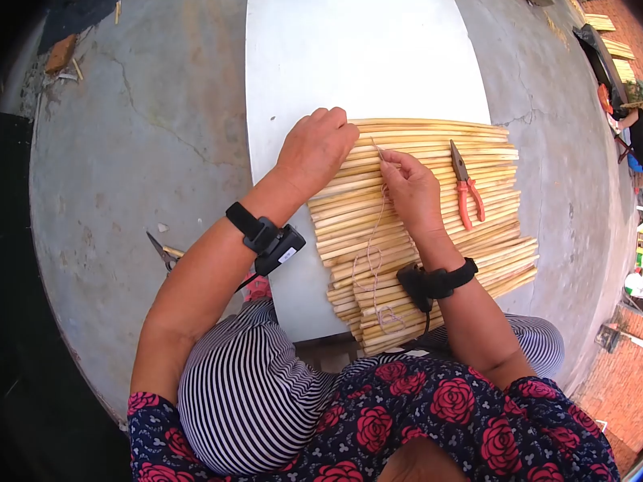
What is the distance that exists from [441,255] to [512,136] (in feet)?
2.303

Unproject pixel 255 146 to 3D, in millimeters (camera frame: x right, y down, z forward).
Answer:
(-92, -129, 315)

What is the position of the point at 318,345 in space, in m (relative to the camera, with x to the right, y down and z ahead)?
(-0.009, 0.268, 0.596)

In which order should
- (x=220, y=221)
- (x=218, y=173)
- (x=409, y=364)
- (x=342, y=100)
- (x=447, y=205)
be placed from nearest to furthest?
(x=220, y=221) → (x=409, y=364) → (x=342, y=100) → (x=447, y=205) → (x=218, y=173)

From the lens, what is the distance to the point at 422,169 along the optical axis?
0.278 meters

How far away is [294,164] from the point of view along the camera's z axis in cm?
26.1

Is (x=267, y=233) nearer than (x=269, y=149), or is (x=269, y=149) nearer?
(x=267, y=233)

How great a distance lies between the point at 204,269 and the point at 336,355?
1.601ft

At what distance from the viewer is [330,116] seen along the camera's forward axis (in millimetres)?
269

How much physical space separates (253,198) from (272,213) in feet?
0.094

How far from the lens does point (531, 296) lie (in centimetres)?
74.2

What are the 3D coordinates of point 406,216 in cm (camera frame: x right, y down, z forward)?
(10.1, -3.0, 28.4)

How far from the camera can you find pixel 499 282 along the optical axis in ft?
1.216

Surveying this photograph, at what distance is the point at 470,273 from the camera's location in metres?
0.255

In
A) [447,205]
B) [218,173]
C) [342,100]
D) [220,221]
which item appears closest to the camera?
[220,221]

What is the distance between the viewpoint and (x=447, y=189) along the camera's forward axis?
0.364 meters

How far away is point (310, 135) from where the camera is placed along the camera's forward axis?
10.16 inches

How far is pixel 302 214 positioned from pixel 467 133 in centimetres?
32.0

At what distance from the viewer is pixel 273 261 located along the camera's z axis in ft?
0.981

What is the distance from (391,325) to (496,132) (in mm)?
405

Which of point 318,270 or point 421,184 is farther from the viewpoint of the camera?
point 318,270

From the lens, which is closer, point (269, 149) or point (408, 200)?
point (408, 200)

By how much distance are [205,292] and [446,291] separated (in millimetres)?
269
